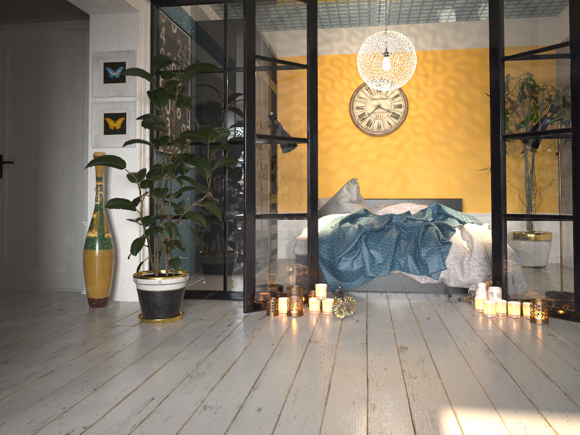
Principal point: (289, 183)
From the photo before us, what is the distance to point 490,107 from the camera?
3.62 metres

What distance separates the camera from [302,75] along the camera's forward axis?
12.2ft

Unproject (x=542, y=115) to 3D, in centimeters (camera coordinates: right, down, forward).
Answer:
(167, -45, 332)

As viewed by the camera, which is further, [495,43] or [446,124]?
[446,124]

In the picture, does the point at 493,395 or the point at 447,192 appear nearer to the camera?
the point at 493,395

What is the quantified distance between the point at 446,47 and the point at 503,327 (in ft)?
13.6

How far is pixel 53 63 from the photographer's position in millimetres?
4385

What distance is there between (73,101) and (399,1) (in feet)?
11.8

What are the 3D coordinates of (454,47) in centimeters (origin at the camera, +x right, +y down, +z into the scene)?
(205, -169, 624)

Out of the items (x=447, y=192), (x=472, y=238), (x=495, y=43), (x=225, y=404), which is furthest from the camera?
(x=447, y=192)

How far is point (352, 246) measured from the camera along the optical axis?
4085 millimetres

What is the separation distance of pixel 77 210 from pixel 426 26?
463cm

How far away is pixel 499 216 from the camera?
11.6 ft

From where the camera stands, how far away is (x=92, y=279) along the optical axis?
3555 mm

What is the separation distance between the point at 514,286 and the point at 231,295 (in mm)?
2041

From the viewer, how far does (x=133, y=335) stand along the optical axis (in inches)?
114

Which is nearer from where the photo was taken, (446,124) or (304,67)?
(304,67)

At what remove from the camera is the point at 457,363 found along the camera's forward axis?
2.39 metres

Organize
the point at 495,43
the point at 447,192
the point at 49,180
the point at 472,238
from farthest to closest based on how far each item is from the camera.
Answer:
the point at 447,192 > the point at 49,180 > the point at 472,238 > the point at 495,43

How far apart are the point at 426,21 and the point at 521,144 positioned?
3306 mm

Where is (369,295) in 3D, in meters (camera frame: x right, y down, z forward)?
(0.64, 0.90, 4.03)

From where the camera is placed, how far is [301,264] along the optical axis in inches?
145

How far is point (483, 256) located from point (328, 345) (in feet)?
6.12
